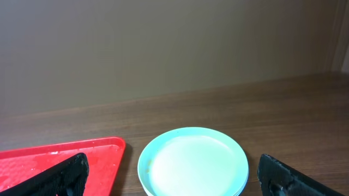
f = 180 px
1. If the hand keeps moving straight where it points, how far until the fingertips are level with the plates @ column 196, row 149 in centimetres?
20 centimetres.
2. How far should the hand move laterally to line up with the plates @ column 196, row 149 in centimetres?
Right: 5 centimetres.
